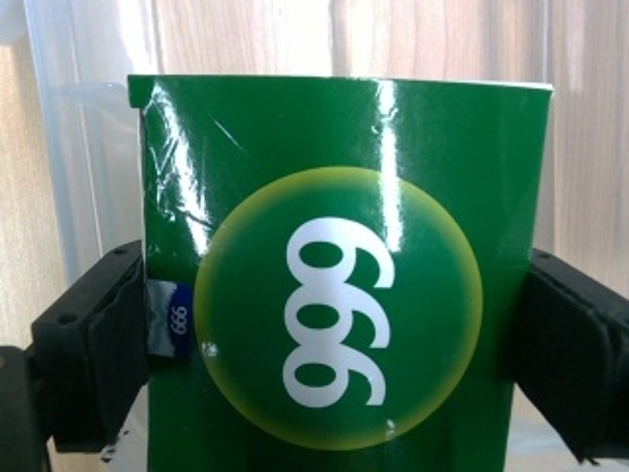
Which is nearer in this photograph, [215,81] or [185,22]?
[215,81]

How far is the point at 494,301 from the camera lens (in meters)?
0.083

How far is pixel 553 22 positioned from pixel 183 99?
196 mm

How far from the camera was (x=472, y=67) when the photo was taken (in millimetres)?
195

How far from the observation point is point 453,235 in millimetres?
79

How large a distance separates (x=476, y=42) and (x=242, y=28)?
10.4 cm

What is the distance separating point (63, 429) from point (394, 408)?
5.8 cm

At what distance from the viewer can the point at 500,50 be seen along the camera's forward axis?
19.6cm

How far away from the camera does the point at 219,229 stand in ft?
0.251

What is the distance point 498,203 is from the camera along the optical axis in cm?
8.0

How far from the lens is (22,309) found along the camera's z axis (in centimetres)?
17.6

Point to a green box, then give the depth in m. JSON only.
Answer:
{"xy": [343, 286], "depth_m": 0.078}

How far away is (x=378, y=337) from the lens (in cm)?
8.0

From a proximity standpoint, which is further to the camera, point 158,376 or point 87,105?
point 87,105

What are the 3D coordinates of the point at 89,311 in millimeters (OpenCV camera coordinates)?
(-35, 12, 64)

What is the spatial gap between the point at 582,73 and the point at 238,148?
0.197 metres

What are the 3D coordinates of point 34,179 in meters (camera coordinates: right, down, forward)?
(-0.118, -0.024, 0.171)
